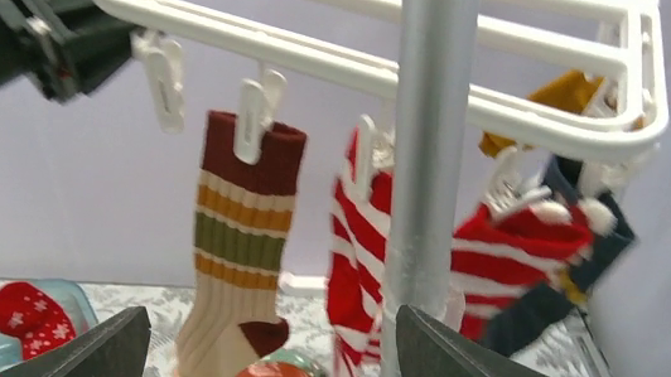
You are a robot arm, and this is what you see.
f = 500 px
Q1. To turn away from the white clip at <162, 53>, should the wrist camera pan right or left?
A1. right

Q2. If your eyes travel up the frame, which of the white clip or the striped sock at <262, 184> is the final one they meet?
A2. the white clip

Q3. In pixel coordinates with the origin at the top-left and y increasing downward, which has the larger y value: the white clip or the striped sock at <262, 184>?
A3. the striped sock

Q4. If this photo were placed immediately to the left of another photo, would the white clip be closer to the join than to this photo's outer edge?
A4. no

